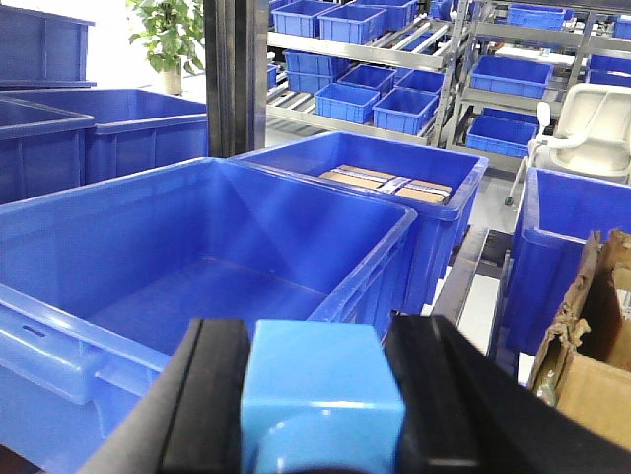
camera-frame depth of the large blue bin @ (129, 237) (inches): 23
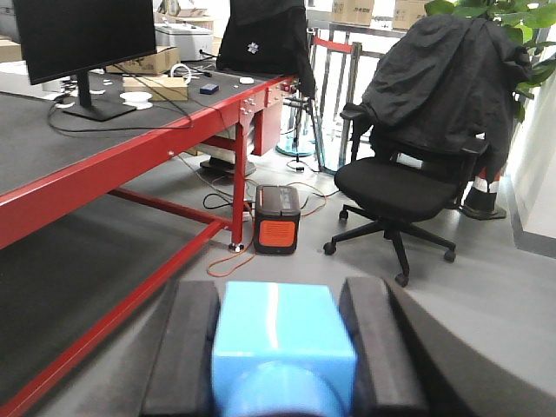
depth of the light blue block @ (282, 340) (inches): 3
